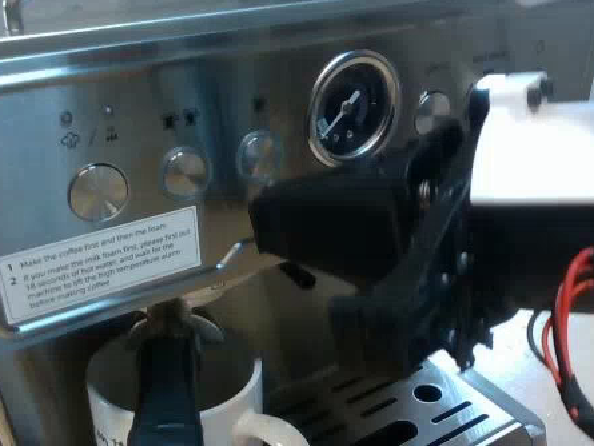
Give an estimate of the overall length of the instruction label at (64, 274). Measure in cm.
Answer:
6.8
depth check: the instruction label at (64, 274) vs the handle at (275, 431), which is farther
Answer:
handle
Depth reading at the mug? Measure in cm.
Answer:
37.2
